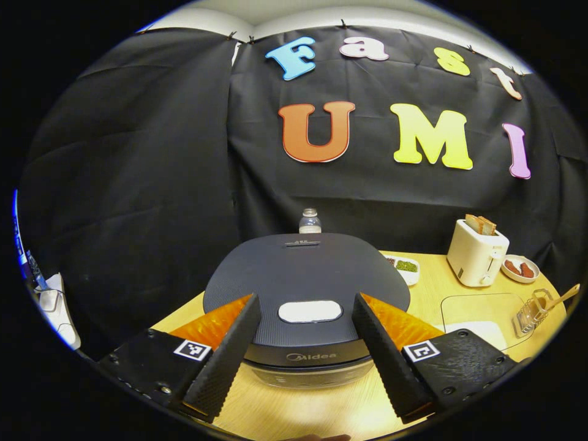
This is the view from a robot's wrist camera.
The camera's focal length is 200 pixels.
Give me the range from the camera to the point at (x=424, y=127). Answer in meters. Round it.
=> 0.55 m.
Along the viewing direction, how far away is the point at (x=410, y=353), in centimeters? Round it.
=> 6 cm.
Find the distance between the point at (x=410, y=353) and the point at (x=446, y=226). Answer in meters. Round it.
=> 0.78 m.
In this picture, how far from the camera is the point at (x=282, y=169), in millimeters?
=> 773 mm.
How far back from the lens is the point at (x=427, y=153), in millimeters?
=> 571 mm.
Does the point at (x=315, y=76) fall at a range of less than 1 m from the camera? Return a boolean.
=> True
